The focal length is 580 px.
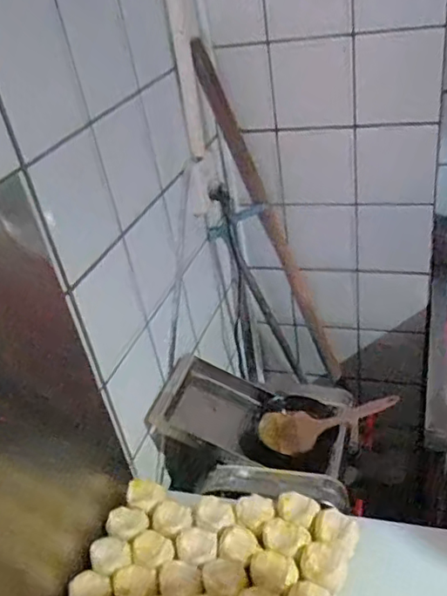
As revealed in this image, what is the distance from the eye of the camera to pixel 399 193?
3.984ft

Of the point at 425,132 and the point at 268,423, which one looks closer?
the point at 268,423

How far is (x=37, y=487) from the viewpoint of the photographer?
2.814 feet

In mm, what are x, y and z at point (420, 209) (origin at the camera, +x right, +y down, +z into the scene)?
(384, -170, 1142)

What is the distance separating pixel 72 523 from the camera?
795mm

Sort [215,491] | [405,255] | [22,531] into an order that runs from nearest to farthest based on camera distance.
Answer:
[22,531]
[215,491]
[405,255]

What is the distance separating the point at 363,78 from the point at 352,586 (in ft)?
2.813

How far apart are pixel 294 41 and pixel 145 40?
302 millimetres

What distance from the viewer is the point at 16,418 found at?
955 millimetres

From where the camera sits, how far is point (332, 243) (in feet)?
4.087

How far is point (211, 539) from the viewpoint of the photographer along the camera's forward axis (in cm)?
72.6

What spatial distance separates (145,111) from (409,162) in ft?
1.817

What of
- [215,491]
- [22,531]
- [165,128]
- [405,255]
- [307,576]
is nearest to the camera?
[307,576]

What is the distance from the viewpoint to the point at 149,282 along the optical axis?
92.2 centimetres

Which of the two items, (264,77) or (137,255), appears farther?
(264,77)

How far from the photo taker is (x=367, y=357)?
1379 mm

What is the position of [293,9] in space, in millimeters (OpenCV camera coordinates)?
(118, -479, 1031)

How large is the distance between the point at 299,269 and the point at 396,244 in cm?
21.5

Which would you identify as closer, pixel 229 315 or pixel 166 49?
pixel 166 49

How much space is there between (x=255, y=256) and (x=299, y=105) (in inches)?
12.48

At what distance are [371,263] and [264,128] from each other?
0.357 meters

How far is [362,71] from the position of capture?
107.9 centimetres

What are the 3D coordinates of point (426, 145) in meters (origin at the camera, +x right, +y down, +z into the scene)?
(0.387, -0.286, 1.130)
